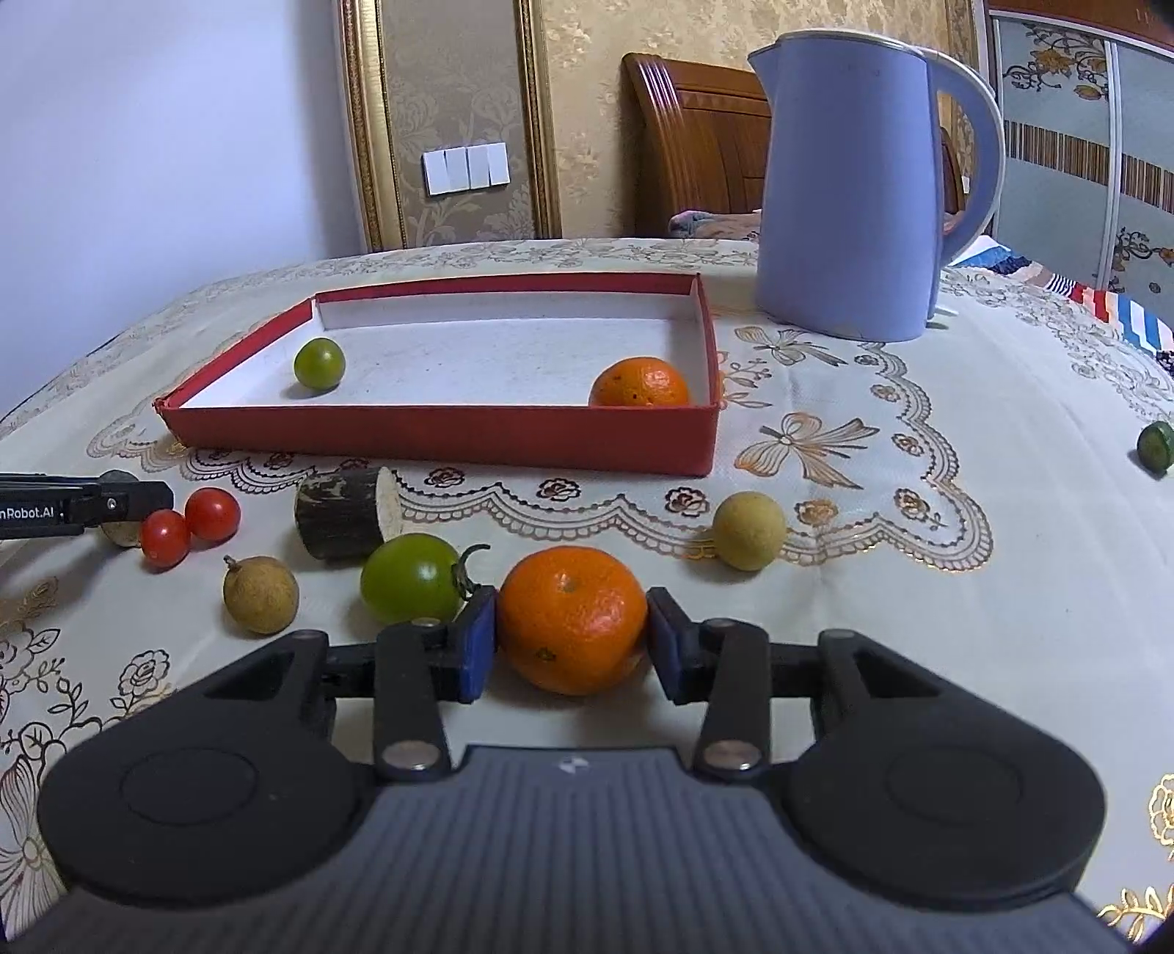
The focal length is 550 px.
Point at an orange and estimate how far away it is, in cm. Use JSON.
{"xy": [572, 610], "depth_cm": 12.4}
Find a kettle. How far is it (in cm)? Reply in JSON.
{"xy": [853, 243], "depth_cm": 32.9}
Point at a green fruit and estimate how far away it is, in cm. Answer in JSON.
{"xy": [320, 365], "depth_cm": 31.9}
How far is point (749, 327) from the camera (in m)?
0.373
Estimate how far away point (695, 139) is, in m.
1.123
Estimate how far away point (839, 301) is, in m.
0.352
